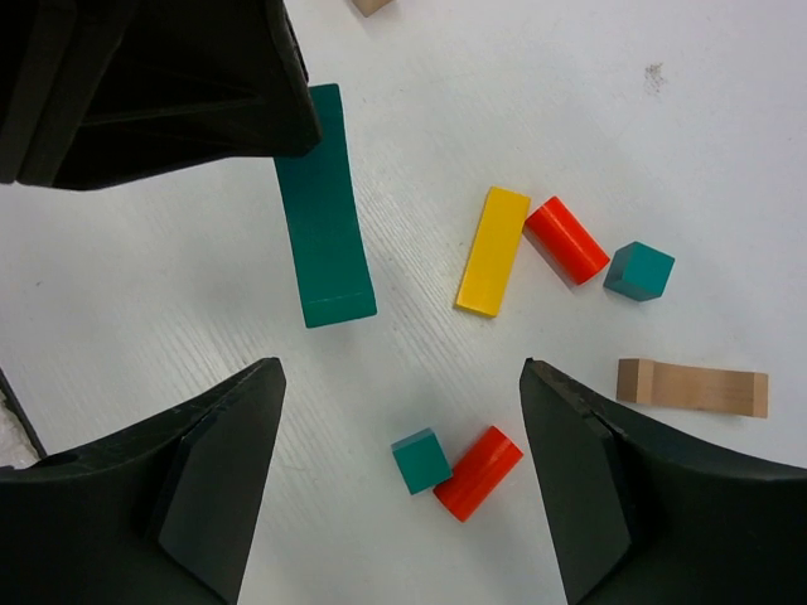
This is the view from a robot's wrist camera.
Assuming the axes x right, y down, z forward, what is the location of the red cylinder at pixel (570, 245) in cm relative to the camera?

(9.7, -3.1, 28.2)

